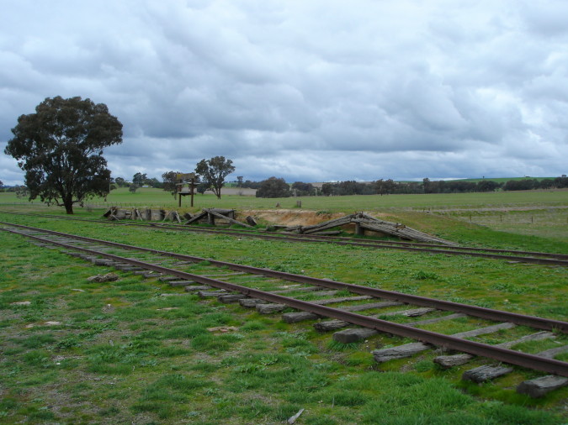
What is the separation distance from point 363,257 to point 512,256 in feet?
15.4

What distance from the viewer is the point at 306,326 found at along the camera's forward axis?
25.4 ft

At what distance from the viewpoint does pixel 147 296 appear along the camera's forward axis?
407 inches

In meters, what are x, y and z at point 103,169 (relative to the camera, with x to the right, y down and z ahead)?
(-23.15, -5.53, 61.75)

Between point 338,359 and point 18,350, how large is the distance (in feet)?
14.8

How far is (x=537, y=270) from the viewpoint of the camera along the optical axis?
13147 millimetres

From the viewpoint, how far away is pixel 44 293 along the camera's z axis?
35.1 feet

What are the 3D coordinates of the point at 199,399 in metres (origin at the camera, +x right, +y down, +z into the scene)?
(-0.88, 1.97, 5.06)

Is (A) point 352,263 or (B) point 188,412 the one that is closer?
(B) point 188,412

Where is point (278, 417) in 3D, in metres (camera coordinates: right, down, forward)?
(-0.05, 1.96, 4.63)

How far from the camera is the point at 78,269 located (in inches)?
558

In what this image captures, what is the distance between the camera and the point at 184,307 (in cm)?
906

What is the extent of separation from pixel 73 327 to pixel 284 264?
25.2 feet

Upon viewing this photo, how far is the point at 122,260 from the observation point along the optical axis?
15.0 metres

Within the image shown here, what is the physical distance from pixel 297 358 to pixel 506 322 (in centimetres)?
340

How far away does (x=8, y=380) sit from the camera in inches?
224

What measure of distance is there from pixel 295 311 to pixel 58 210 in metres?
74.9

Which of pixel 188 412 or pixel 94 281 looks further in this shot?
pixel 94 281

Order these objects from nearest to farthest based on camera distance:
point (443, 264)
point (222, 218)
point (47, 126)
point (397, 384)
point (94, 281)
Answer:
1. point (397, 384)
2. point (94, 281)
3. point (443, 264)
4. point (222, 218)
5. point (47, 126)

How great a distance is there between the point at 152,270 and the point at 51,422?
8.89 metres

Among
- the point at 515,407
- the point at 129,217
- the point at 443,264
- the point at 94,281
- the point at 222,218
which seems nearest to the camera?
the point at 515,407

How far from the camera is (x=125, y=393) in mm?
5254

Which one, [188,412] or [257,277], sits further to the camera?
[257,277]
